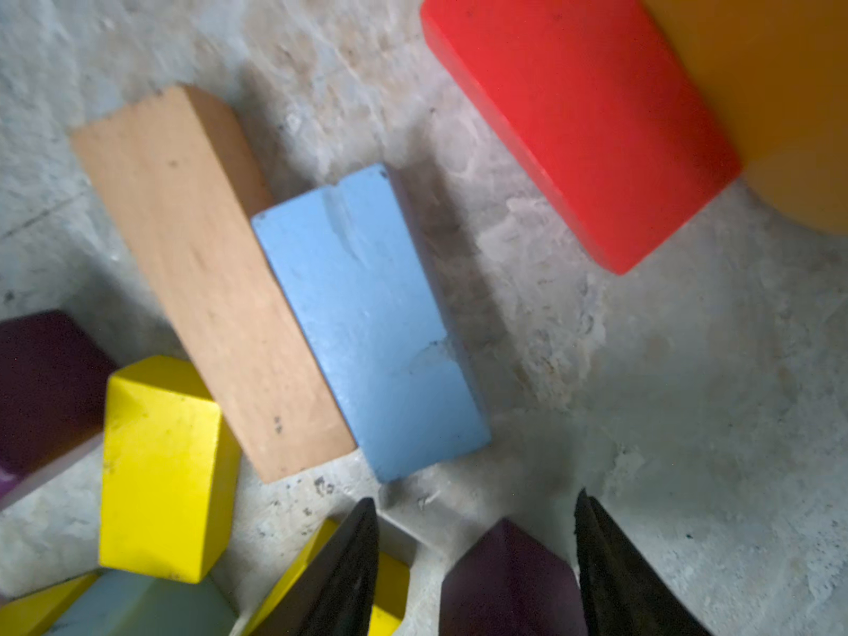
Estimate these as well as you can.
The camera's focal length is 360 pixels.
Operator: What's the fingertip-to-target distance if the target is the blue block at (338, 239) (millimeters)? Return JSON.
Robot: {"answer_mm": 74}
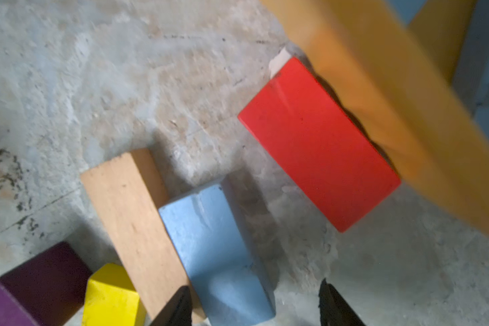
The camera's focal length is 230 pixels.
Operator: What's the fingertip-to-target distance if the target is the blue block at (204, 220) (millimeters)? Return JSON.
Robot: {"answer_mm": 37}
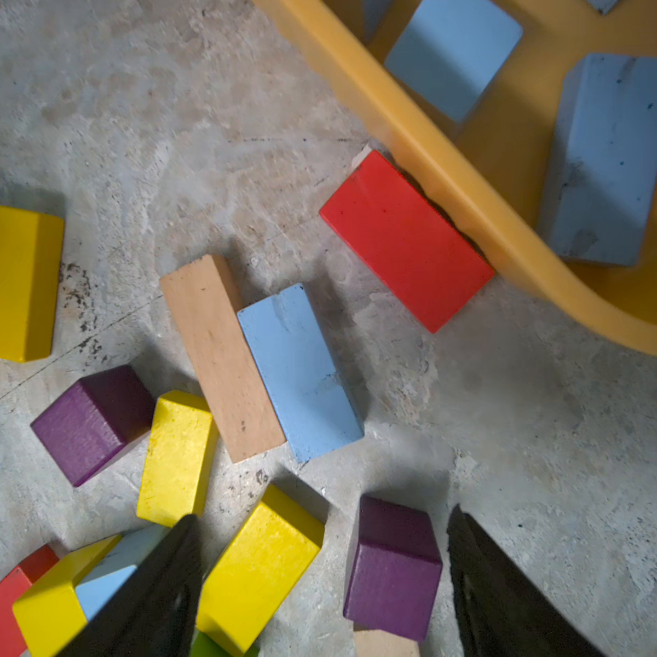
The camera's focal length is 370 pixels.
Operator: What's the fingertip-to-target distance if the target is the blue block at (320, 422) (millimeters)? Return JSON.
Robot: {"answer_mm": 48}
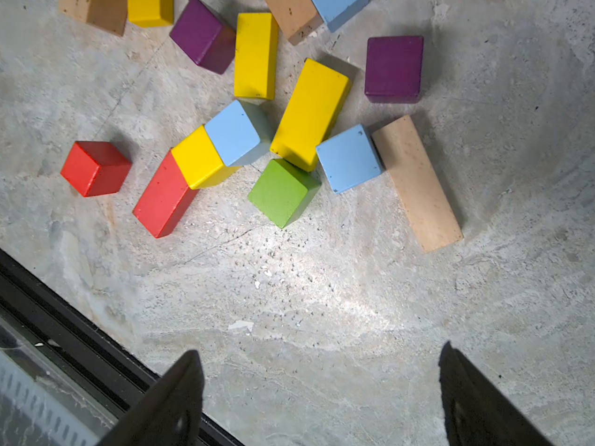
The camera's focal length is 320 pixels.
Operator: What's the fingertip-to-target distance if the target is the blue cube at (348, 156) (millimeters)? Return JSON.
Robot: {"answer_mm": 110}
